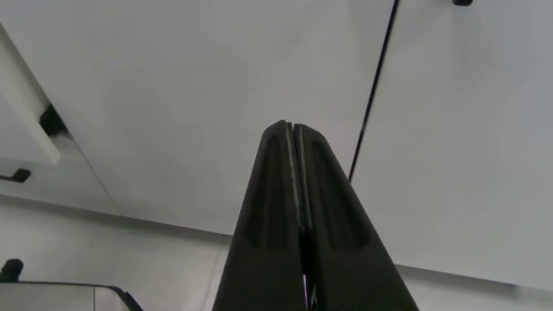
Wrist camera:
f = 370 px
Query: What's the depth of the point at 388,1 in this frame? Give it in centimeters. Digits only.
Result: 31.8
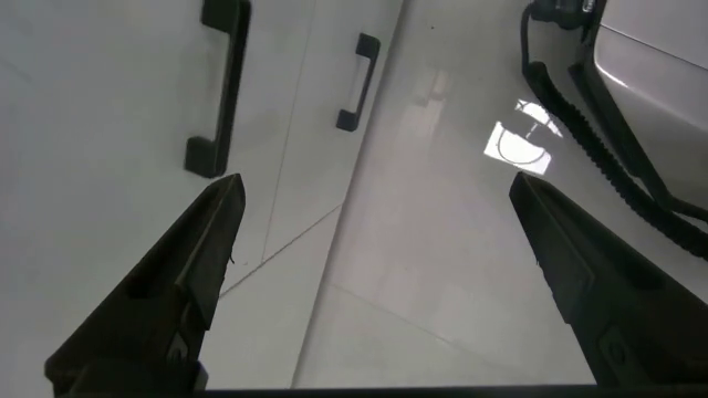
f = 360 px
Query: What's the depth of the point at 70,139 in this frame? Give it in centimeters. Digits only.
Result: 15.6
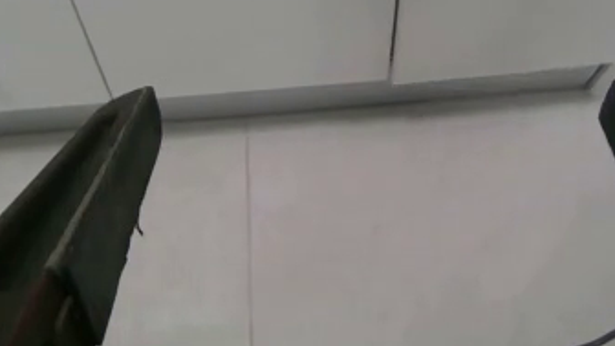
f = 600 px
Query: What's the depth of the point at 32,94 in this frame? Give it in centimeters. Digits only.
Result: 82.9
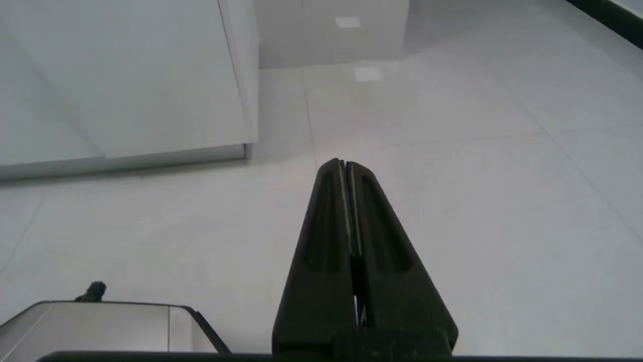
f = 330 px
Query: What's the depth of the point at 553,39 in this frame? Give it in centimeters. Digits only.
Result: 150.1
